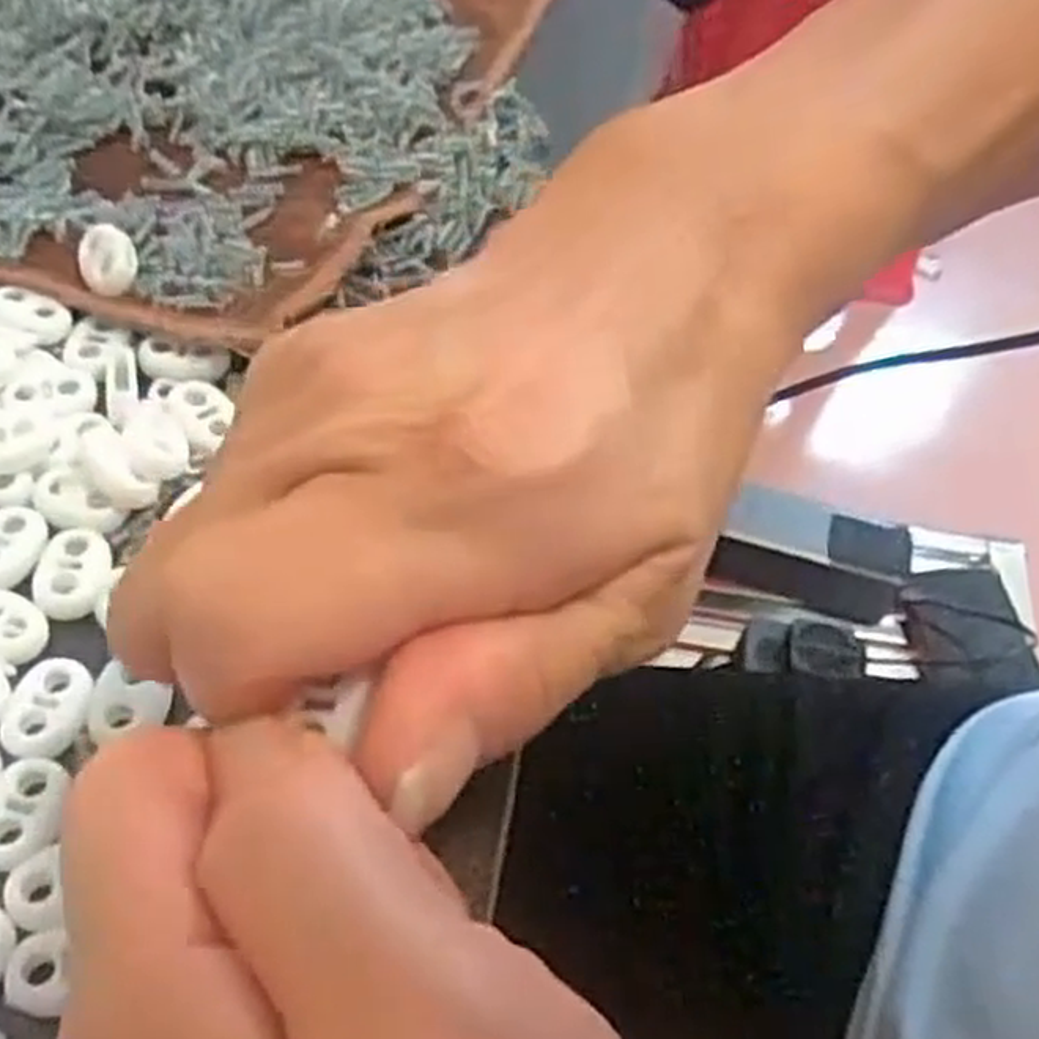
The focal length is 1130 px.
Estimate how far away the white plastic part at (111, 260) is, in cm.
29.6
